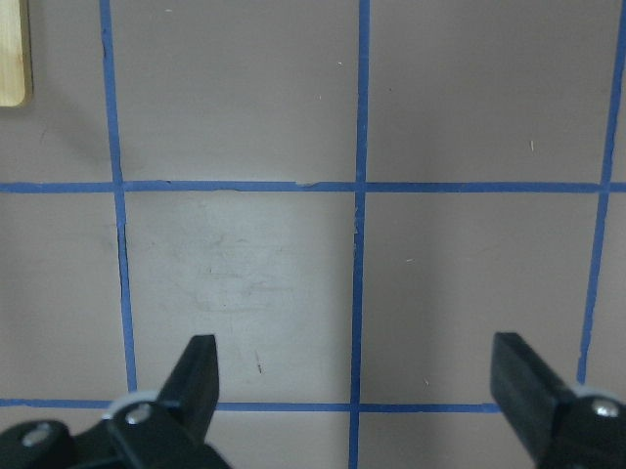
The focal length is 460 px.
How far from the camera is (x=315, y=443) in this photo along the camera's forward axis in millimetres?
504

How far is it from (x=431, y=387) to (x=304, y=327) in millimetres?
152

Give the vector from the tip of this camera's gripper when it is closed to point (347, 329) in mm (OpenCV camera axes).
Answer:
(17, 63, 321)

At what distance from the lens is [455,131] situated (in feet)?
1.449

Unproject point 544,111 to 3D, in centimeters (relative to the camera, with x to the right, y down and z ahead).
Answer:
(21.4, -11.6, 43.8)

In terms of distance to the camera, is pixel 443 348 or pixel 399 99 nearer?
pixel 399 99

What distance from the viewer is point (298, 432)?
0.502 metres

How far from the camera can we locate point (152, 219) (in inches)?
18.12

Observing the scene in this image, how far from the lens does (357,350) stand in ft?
1.587

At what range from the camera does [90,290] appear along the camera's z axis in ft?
1.557

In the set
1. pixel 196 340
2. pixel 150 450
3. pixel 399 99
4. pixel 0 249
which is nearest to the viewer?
pixel 150 450

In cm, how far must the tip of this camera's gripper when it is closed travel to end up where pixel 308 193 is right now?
30.6

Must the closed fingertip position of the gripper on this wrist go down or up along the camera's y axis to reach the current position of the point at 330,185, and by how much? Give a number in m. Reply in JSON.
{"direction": "up", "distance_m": 0.086}

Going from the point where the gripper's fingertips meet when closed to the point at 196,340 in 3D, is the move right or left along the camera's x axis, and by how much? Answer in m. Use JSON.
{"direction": "left", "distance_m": 0.049}

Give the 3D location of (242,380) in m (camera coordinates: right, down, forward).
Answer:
(-0.085, 0.159, 0.491)

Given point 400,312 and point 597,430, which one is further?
point 400,312

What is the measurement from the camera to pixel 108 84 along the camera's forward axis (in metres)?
0.437

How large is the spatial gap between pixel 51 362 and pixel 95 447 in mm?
471

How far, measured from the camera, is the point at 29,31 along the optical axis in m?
0.429

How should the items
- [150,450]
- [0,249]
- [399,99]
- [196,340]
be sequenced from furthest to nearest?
[0,249]
[399,99]
[196,340]
[150,450]

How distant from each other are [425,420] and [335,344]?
132 millimetres

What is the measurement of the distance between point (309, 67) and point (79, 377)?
0.404 m

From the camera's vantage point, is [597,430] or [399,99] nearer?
[597,430]

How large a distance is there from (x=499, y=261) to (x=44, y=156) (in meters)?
0.465

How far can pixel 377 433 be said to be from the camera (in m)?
0.501

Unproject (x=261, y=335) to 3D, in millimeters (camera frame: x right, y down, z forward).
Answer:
(-62, 108, 482)

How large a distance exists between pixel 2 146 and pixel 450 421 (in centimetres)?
54.2
